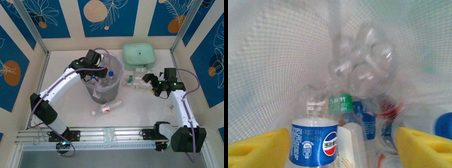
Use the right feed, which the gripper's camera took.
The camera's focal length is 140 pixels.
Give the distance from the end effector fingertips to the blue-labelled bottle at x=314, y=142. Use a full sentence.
The separation between the fingertips and the blue-labelled bottle at x=314, y=142 measures 2.8 inches.
